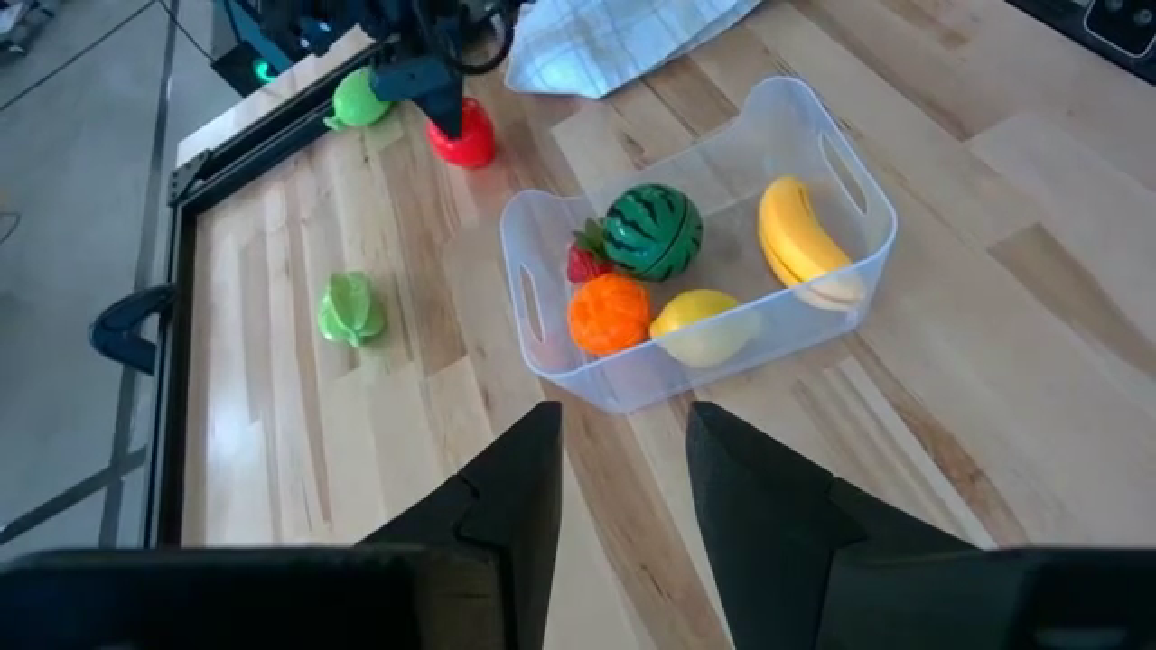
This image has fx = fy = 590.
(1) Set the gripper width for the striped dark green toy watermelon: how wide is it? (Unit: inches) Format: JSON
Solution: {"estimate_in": 2.3}
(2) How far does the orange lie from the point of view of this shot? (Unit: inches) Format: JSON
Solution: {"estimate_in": 13.3}
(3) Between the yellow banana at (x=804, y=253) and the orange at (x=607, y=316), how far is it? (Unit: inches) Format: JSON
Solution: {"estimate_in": 4.5}
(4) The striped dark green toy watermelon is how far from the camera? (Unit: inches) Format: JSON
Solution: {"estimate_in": 13.5}
